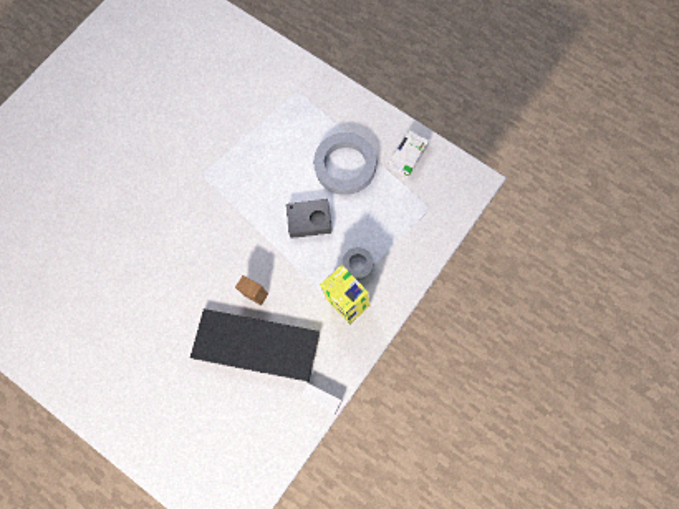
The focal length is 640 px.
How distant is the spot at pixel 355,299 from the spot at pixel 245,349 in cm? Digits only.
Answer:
21.9
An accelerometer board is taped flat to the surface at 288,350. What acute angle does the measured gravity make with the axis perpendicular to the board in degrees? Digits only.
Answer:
0
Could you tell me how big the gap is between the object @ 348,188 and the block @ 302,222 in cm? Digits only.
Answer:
2.2
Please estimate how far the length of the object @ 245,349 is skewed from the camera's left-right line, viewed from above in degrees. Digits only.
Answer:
12
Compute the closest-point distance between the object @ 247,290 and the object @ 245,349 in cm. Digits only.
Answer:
2.7
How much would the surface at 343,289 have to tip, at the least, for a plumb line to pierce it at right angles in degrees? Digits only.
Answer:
0
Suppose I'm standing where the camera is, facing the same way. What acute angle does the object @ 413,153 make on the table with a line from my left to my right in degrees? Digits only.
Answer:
59
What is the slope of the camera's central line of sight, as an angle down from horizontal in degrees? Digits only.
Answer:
73
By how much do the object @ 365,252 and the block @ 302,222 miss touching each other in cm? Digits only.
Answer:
4.9
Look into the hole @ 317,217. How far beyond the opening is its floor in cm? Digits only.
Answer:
1.4
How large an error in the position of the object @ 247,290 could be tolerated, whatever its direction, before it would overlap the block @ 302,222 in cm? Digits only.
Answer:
10.6
